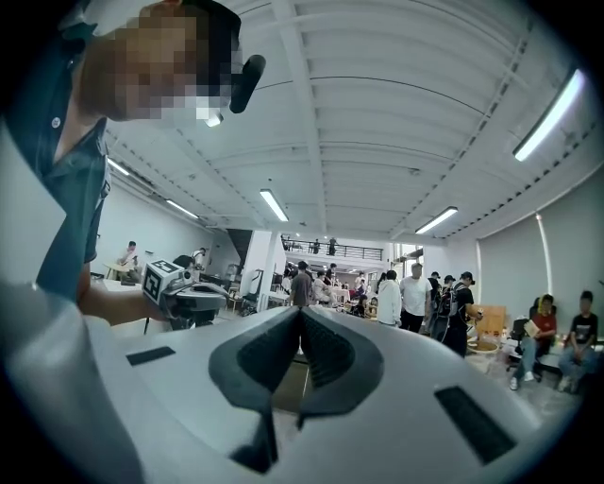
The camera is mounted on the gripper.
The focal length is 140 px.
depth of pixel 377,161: 157cm
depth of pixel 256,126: 135cm
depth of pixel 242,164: 201cm
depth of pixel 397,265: 511cm
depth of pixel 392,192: 208cm
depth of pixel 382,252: 533cm
